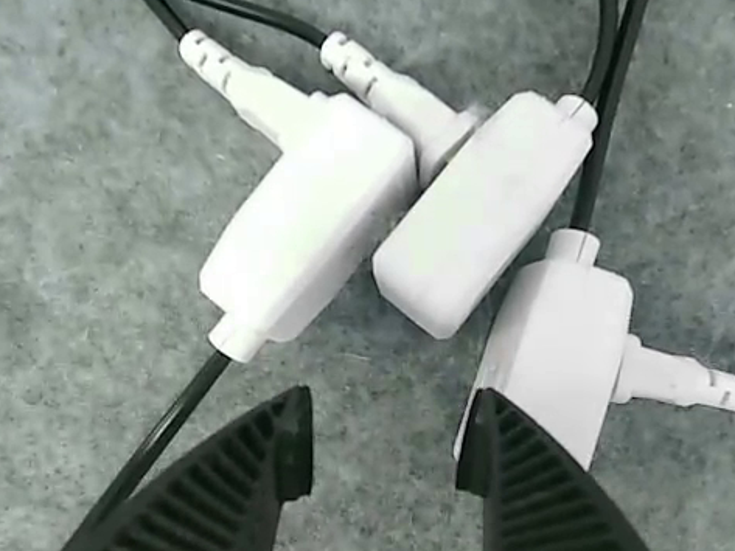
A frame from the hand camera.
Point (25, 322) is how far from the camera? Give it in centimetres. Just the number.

17.0

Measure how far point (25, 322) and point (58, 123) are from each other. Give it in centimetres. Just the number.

4.8

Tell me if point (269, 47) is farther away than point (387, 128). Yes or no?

Yes

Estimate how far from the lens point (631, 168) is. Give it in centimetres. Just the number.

16.6

